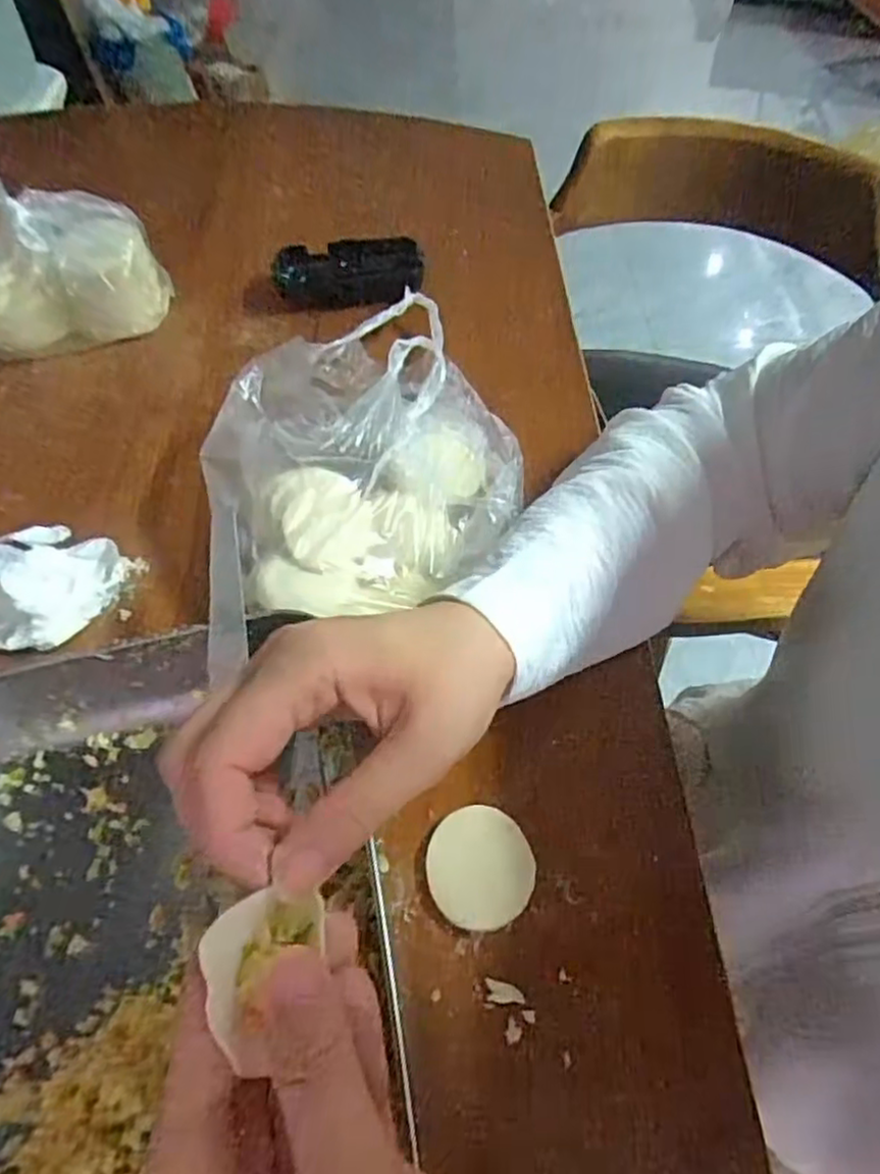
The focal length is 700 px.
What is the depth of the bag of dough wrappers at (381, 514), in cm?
41.7
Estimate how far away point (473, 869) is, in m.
0.291
